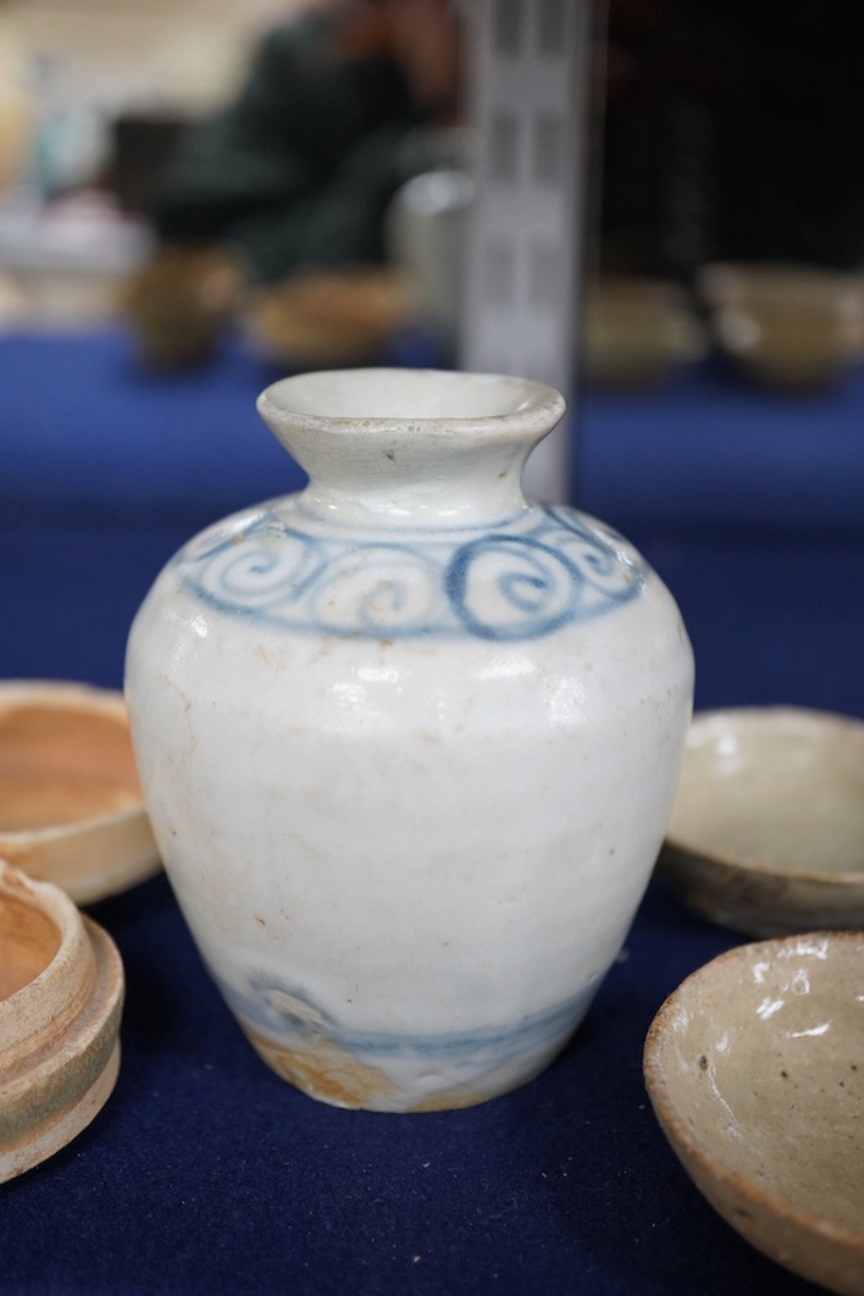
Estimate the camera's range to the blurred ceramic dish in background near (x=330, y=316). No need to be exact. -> The camera sees the blurred ceramic dish in background near (x=330, y=316) at a depth of 1.5 meters.
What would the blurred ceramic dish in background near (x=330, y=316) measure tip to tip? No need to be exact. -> Tip to tip, the blurred ceramic dish in background near (x=330, y=316) measures about 0.1 meters.
